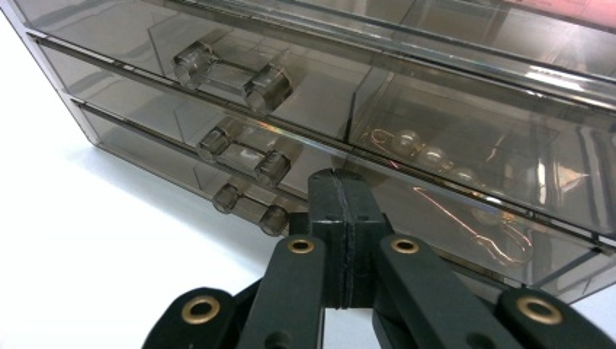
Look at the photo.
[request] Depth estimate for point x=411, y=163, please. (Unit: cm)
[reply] approx. 9.2 cm
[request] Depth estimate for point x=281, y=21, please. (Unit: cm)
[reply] approx. 7.9 cm
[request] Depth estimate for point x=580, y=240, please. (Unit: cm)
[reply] approx. 8.3 cm
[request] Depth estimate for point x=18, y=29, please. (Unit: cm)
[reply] approx. 13.6 cm
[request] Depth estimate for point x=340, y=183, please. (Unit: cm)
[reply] approx. 8.8 cm
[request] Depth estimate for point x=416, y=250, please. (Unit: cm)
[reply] approx. 6.8 cm
